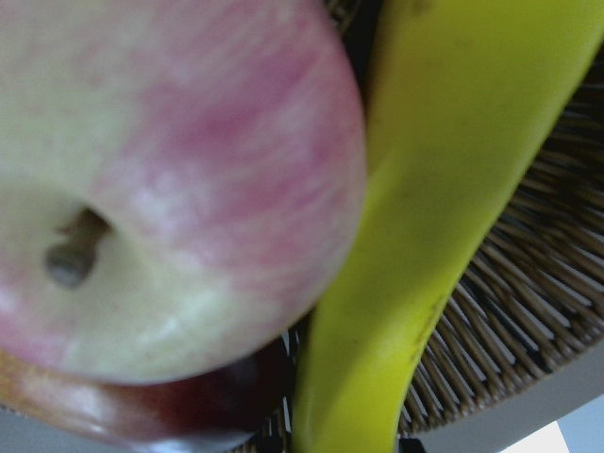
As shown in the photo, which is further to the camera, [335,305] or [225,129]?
[335,305]

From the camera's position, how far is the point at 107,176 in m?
0.054

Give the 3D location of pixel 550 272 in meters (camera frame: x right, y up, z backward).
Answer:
(0.073, -0.014, -0.128)

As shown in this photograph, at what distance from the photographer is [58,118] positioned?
0.051 m

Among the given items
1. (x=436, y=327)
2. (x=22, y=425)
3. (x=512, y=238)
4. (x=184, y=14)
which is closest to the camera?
(x=184, y=14)

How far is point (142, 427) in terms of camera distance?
10.9 cm

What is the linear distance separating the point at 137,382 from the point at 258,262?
0.036 metres

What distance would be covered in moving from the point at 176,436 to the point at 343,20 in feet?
0.375

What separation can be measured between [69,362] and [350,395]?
74 millimetres

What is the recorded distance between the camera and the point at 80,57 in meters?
0.048

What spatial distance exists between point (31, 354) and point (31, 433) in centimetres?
26.2

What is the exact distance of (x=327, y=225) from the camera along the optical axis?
66mm

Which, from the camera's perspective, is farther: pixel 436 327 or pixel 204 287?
pixel 436 327

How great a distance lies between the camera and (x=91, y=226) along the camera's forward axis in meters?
0.064

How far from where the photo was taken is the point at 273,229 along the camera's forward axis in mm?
60

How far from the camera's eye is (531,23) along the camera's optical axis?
0.215 feet

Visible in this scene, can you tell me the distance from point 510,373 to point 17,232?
0.140m

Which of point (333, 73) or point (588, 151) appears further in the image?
point (588, 151)

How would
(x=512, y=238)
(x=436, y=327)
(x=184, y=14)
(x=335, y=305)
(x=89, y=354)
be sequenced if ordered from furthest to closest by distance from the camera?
(x=436, y=327) > (x=512, y=238) > (x=335, y=305) > (x=89, y=354) > (x=184, y=14)

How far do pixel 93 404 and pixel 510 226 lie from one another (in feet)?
0.408

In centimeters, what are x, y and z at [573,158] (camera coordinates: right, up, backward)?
(7.0, 1.7, -11.2)

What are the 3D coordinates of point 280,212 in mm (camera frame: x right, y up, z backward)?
(-3, 2, -60)

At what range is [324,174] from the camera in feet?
0.205
